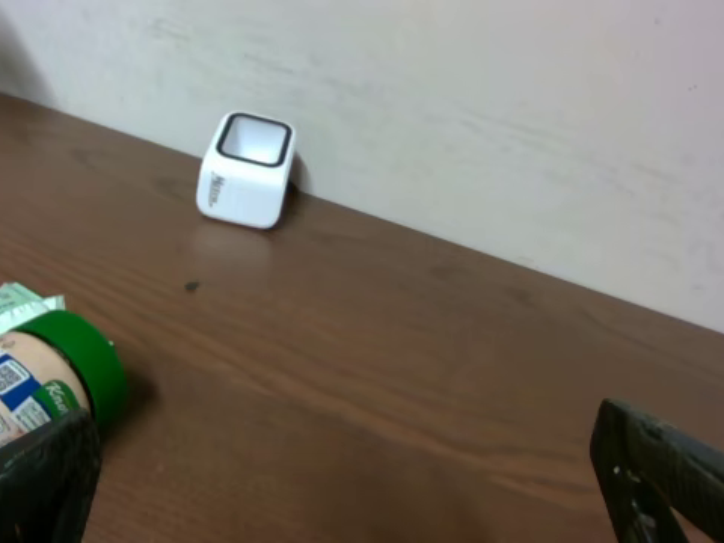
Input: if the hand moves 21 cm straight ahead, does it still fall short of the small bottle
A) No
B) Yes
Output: A
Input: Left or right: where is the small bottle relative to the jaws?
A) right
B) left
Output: B
